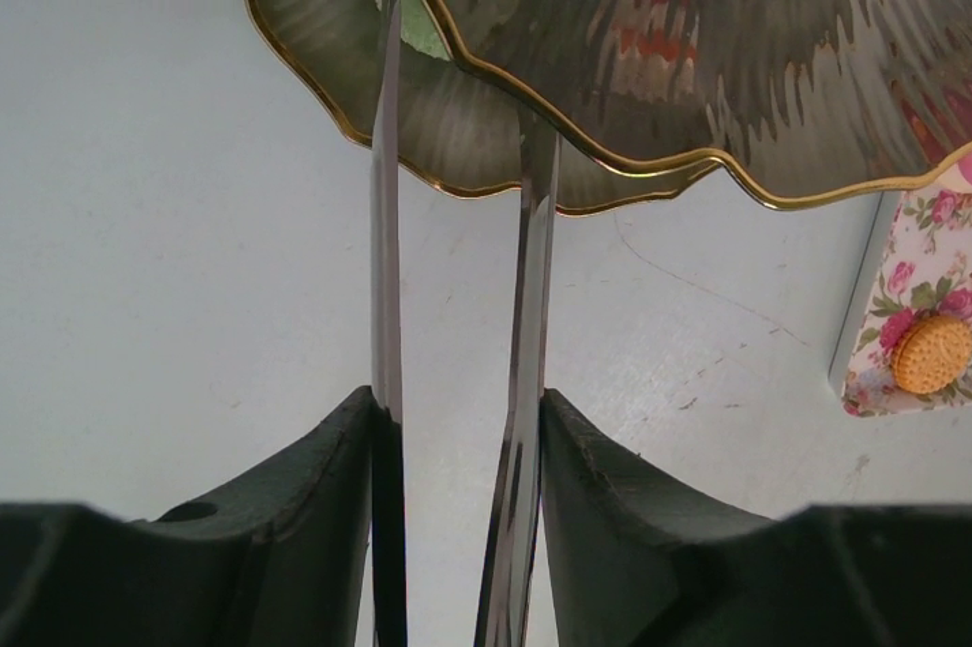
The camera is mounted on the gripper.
Forward gap along the gripper's pointing direction between gripper tips and the tier at [734, 97]? Report lengths in mm. Answer: 32 millimetres
Is the pointing axis of your fingers within 50 millimetres of the tier at [734, 97]? (Y/N) Answer: N
What's the distance from the claw tips to the biscuit at [933, 352]? Report lengths in mm. Answer: 328 millimetres
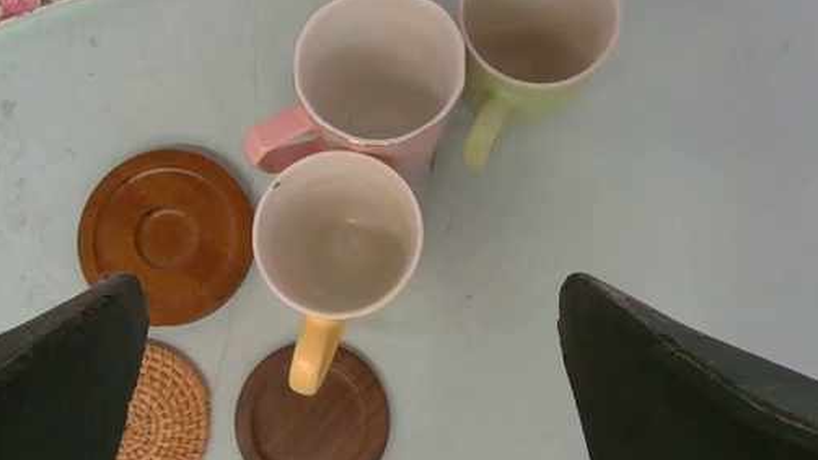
Forward gap along the gripper's pointing direction between gripper tips and the yellow mug at [334, 234]? Report lengths in mm. Answer: 172 millimetres
What's the distance from the claw tips to the green mug at [540, 12]? Report lengths in mm. Answer: 288 millimetres
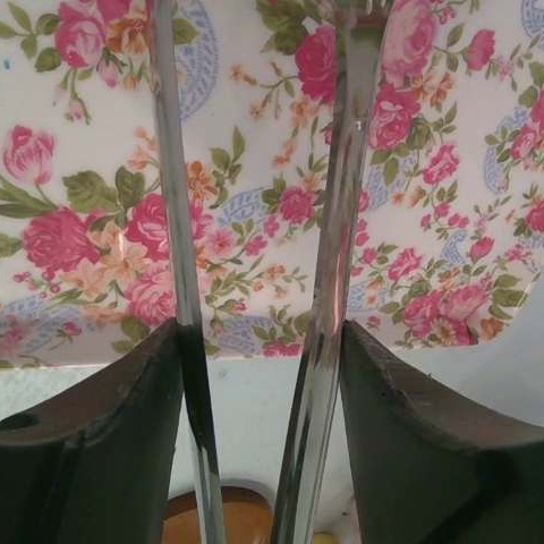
Forward gap along the gripper's pointing direction between gripper tips and the tray at [73, 227]? Report lengths in mm. Answer: 46 millimetres
